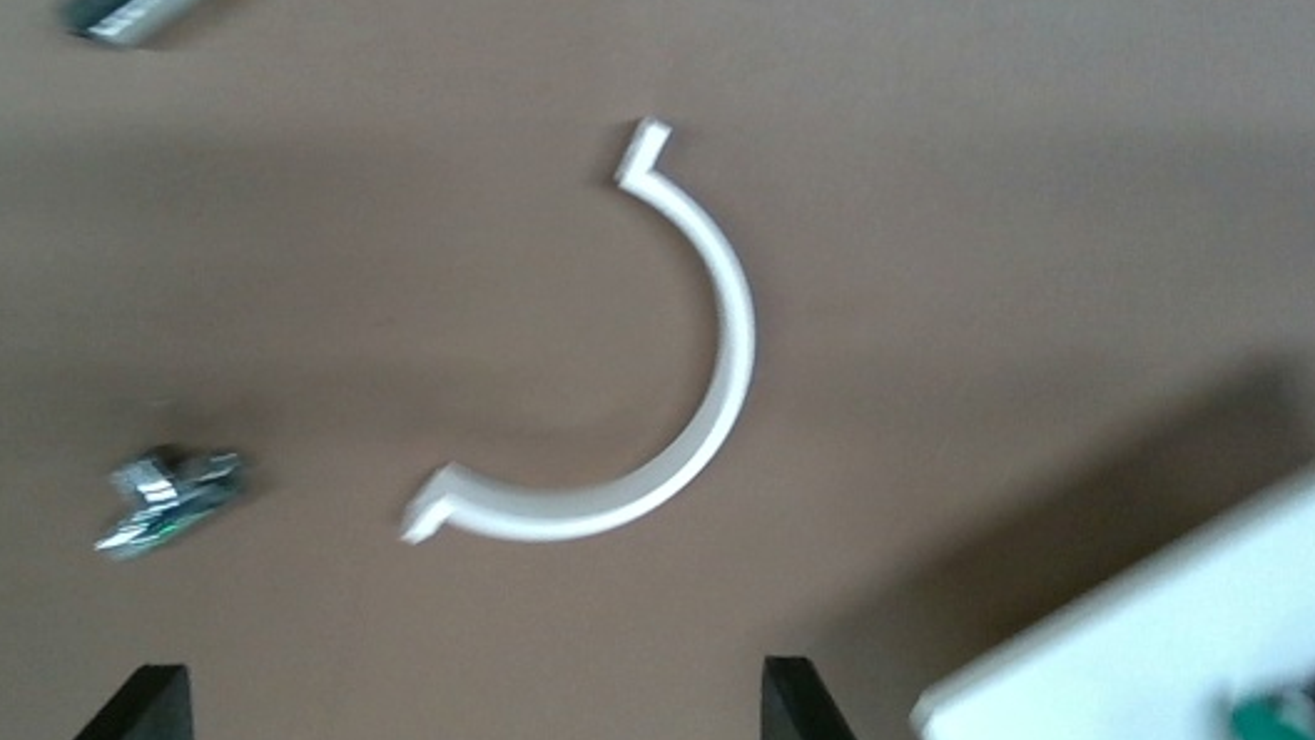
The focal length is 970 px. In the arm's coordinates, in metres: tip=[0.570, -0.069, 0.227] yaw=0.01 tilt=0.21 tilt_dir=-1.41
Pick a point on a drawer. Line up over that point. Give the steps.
Drawer: pixel (1131, 703)
Where the gripper would land: (497, 303)
Gap right in the image ≈ 0.238 m
Gap up in the image ≈ -0.145 m
Image right, in the arm's axes = (cos(yaw), sin(yaw)) = (cos(0.01), sin(0.01)) = (1.000, 0.010)
Image up, in the arm's axes = (-sin(yaw), cos(yaw)) = (-0.010, 1.000)
Move = gap right × image right + gap up × image up = 0.238 × (1.000, 0.010) + (-0.145) × (-0.010, 1.000) = (0.239, -0.143) m
Target = tip + move = (0.570, -0.069) + (0.239, -0.143) = (0.809, -0.212) m
Distance to move = √(0.239² + (-0.143)²) = 0.279 m
Lined up before the move (within 0.02 m)? 0.279 ≥ 0.02, so no
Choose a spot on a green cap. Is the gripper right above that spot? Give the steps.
Green cap: pixel (1283, 736)
Where the gripper would land: (497, 303)
Gap right in the image ≈ 0.289 m
Gap up in the image ≈ -0.153 m
Image right, in the arm's axes = (cos(yaw), sin(yaw)) = (cos(0.01), sin(0.01)) = (1.000, 0.010)
Image up, in the arm's axes = (-sin(yaw), cos(yaw)) = (-0.010, 1.000)
Move = gap right × image right + gap up × image up = 0.289 × (1.000, 0.010) + (-0.153) × (-0.010, 1.000) = (0.291, -0.150) m
Target = tip + move = (0.570, -0.069) + (0.291, -0.150) = (0.861, -0.219) m
Distance to move = √(0.291² + (-0.150)²) = 0.327 m
Lined up (within 0.02 m)? 0.327 ≥ 0.02, so no
